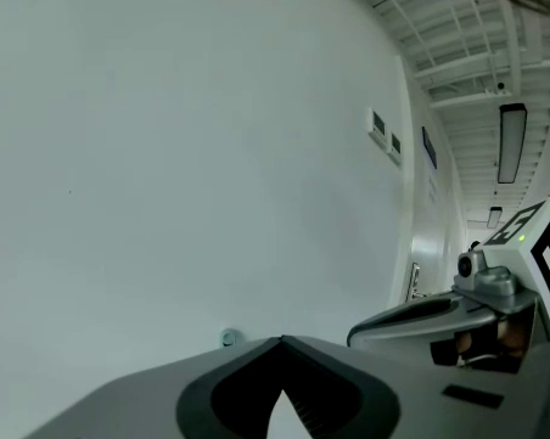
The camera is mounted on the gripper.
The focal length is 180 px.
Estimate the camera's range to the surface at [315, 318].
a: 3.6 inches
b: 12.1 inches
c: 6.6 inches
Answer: b
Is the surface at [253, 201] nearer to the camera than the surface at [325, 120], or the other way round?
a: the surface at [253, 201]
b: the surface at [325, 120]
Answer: a
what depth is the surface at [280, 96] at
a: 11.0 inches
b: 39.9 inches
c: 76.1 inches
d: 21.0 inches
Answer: a
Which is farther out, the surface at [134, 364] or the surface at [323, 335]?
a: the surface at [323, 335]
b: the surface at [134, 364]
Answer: a
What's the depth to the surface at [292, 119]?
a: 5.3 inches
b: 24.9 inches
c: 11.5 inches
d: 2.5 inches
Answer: c
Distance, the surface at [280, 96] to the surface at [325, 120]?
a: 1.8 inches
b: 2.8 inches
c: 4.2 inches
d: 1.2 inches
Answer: c
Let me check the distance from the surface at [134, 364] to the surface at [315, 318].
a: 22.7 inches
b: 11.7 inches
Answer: b
